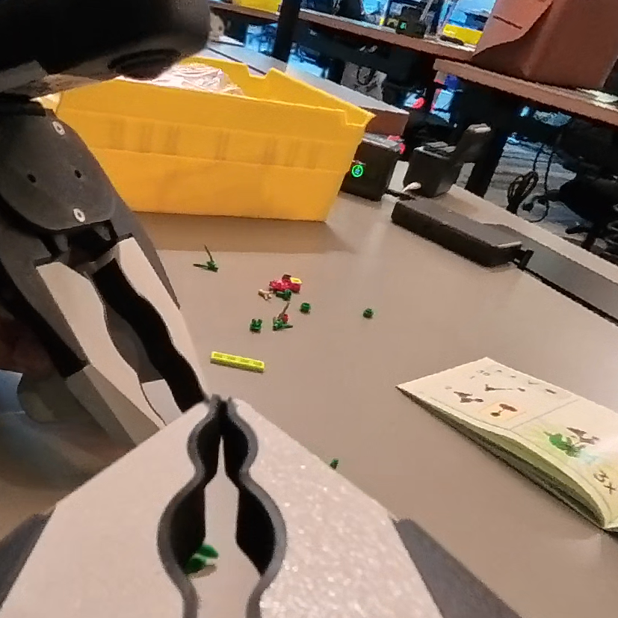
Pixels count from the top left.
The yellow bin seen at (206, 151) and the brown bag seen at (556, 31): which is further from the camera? the brown bag
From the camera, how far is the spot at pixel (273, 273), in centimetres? about 50.5 centimetres
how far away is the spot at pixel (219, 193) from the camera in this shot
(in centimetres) about 58.5 centimetres
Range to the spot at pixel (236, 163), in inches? about 22.7 inches
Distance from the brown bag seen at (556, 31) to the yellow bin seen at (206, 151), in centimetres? about 213.4 centimetres
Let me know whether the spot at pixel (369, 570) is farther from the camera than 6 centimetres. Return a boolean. true
